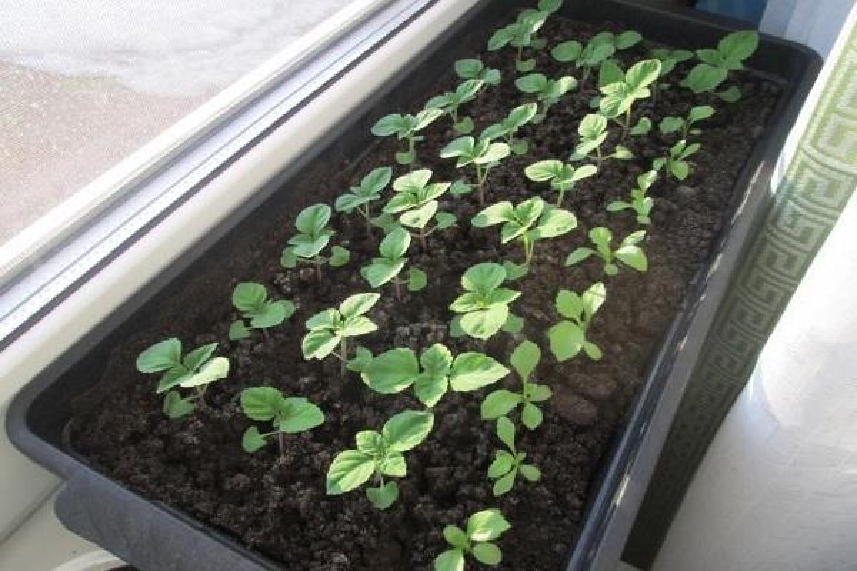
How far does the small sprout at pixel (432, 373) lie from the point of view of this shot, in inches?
16.7

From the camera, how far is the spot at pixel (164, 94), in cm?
46.4

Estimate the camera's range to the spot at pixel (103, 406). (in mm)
442

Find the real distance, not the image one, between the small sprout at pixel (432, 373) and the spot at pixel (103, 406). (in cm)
12.6

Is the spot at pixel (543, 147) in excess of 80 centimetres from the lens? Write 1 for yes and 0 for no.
0

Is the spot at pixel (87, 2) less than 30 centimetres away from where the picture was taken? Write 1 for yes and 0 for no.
0

